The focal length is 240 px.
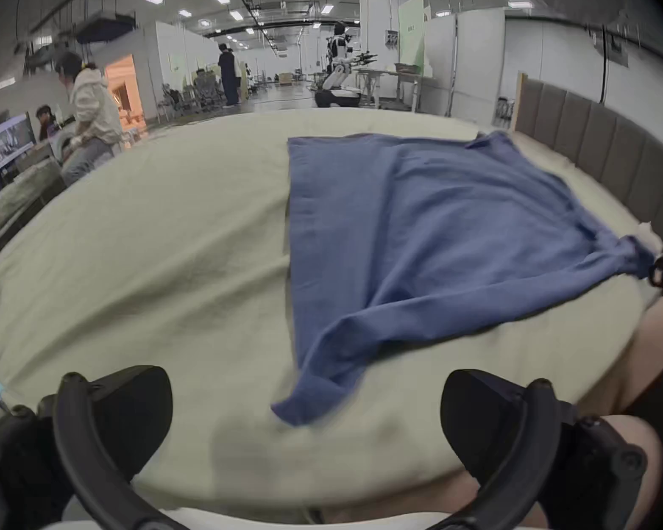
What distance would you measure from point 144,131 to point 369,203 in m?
6.768

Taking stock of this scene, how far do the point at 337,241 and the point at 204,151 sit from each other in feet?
1.426

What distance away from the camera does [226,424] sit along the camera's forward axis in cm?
9.9

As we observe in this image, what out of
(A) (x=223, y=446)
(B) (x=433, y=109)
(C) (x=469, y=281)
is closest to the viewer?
(A) (x=223, y=446)

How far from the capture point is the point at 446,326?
147mm

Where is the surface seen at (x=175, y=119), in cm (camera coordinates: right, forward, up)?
(-382.8, 441.7, 364.1)

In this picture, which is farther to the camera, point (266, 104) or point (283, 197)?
point (266, 104)

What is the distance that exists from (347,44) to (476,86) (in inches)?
84.28

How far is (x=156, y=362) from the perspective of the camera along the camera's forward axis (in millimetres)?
118

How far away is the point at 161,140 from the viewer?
627 millimetres

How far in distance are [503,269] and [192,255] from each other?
28.3 cm

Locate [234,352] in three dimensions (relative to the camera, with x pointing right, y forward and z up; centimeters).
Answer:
(-5.7, 13.1, -5.3)

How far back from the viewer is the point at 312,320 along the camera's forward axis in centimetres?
15.1

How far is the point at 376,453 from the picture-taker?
0.095 metres

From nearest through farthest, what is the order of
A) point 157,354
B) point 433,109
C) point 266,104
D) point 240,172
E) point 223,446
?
point 223,446, point 157,354, point 240,172, point 433,109, point 266,104

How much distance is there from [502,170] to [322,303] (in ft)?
1.576

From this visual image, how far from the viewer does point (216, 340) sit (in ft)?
0.443

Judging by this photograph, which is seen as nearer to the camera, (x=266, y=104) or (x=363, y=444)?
(x=363, y=444)

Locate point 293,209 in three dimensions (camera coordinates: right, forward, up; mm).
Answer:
(-39, 241, 58)

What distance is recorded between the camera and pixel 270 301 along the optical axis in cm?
16.0

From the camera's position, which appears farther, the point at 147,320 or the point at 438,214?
the point at 438,214

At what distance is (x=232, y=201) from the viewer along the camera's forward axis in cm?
25.8

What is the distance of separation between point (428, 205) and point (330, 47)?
4166 mm
